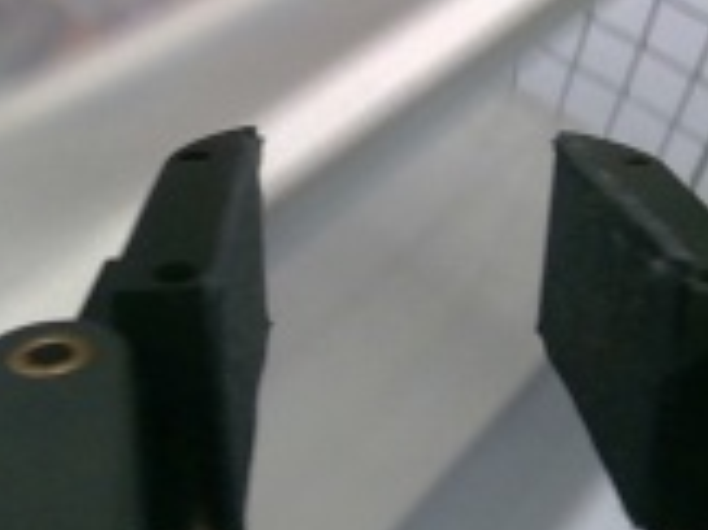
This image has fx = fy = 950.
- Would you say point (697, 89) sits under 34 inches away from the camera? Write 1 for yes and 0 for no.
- 1
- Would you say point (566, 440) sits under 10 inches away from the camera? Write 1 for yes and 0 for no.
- 0
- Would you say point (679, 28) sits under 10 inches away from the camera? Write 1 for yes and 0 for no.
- 0
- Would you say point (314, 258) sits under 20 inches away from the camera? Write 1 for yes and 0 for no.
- 1
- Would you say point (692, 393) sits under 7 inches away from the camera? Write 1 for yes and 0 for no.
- 1
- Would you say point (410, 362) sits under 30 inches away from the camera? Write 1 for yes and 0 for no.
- 1
